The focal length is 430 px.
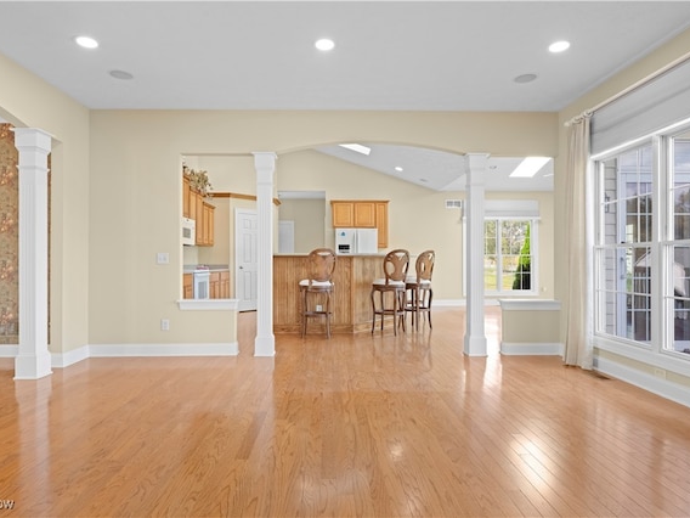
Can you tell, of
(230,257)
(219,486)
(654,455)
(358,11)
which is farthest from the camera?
(230,257)

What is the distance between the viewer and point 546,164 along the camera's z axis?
8.85 m

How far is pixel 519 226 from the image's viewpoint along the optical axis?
10.4 metres

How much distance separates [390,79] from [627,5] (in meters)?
1.81

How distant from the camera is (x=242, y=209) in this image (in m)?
9.27

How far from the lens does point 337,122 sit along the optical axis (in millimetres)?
4824

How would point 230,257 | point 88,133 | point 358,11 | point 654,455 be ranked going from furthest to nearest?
1. point 230,257
2. point 88,133
3. point 358,11
4. point 654,455

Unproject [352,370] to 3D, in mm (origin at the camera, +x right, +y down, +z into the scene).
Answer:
(73, 1063, 4159)

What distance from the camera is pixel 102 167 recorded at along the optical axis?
471cm

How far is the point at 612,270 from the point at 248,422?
368 centimetres

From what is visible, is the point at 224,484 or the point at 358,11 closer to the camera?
the point at 224,484

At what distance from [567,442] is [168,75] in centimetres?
414

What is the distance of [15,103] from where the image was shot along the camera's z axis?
3575mm

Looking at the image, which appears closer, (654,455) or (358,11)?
(654,455)

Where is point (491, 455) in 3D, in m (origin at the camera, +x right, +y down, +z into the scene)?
(0.77, 1.04, 2.32)

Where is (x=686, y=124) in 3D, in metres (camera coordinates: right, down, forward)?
(2.53, -0.99, 3.27)

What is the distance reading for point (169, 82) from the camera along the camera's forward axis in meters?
3.99

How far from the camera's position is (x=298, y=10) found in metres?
2.86

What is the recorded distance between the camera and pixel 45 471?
211 cm

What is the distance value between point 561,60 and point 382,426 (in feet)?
10.6

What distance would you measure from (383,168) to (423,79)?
587cm

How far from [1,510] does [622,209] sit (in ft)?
16.1

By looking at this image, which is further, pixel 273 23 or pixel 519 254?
pixel 519 254
